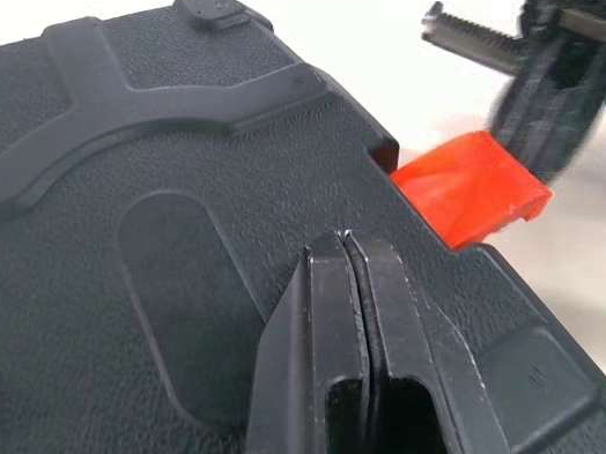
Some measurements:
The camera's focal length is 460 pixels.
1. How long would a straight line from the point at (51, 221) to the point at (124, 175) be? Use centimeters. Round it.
Somewhere around 2 centimeters.
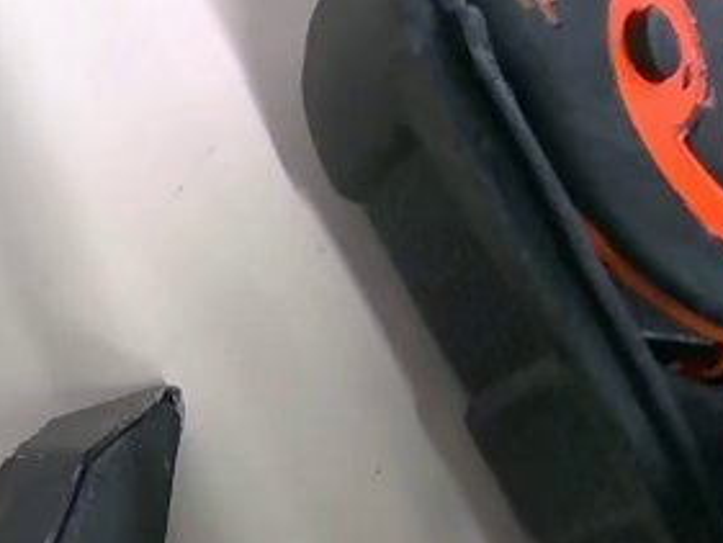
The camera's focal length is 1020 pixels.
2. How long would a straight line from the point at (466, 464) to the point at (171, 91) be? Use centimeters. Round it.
Somewhere around 5 centimeters.
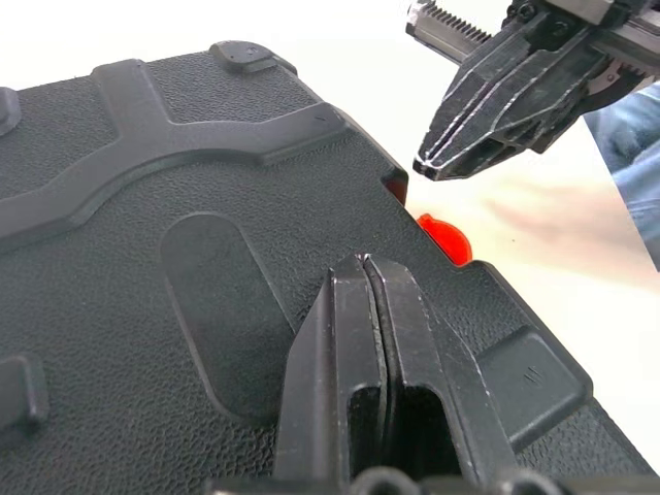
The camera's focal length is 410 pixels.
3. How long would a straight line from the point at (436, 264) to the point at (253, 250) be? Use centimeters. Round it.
Somewhere around 5 centimeters.
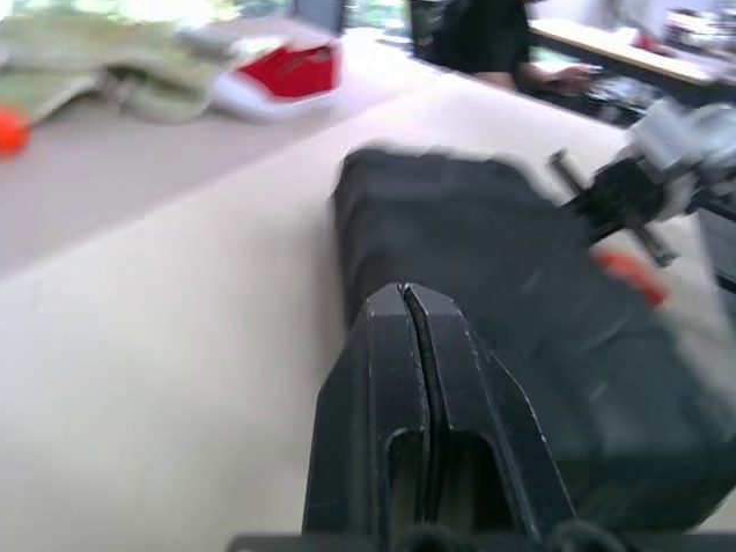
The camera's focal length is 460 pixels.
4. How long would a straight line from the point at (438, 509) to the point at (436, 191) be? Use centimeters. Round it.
Somewhere around 21 centimeters.
